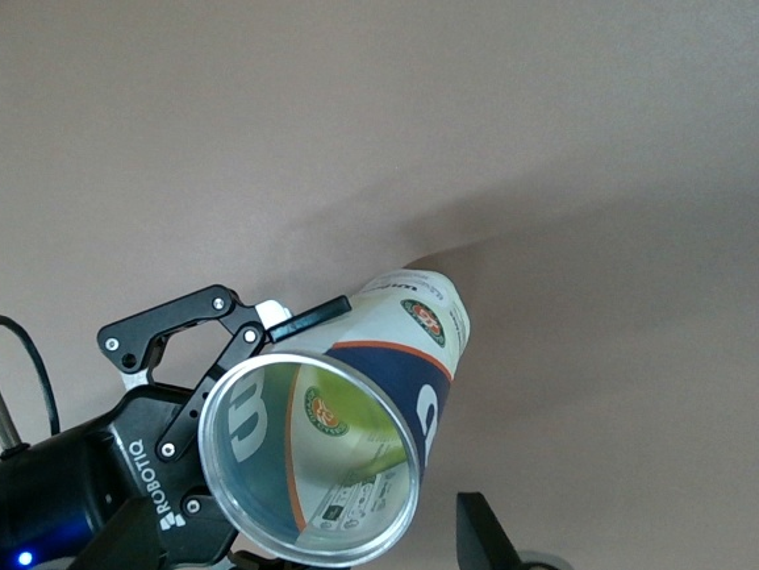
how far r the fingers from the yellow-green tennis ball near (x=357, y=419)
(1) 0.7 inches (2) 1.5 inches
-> (2) 1.5 inches
